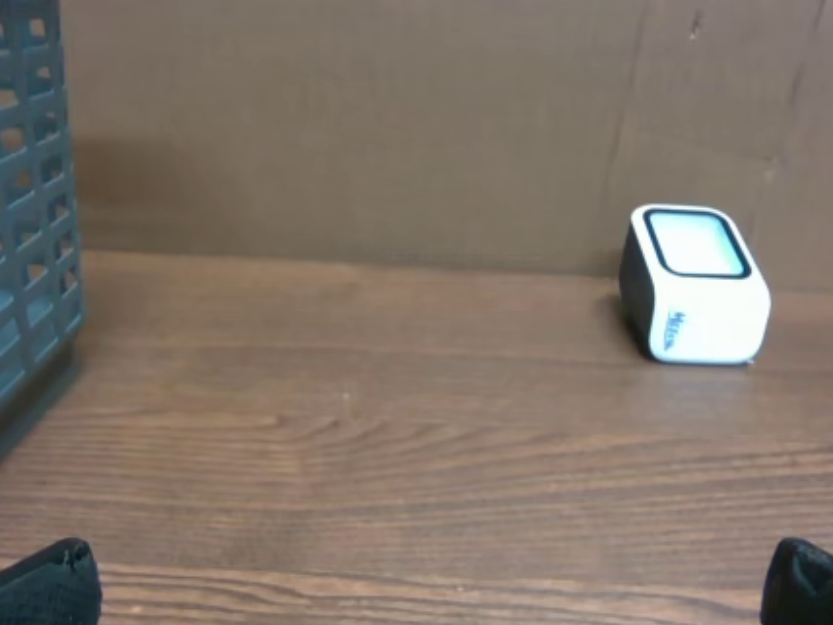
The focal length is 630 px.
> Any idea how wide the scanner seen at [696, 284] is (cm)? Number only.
10.9
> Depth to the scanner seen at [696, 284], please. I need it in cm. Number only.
45.8
